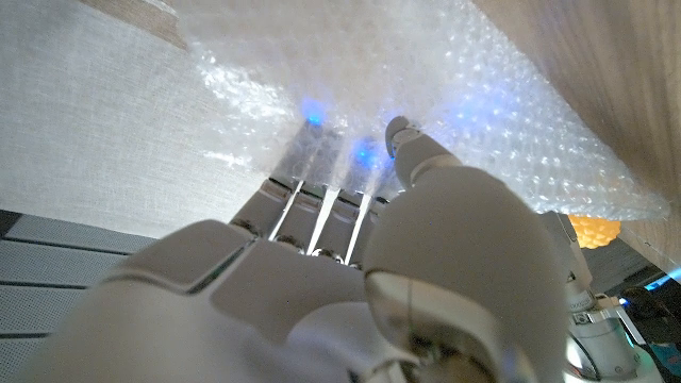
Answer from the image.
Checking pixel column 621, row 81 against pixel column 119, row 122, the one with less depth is pixel column 621, row 81.
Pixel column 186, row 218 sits 73.0 cm from the camera.
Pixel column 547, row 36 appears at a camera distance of 13.5 cm.
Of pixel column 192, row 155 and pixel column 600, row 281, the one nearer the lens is pixel column 192, row 155.
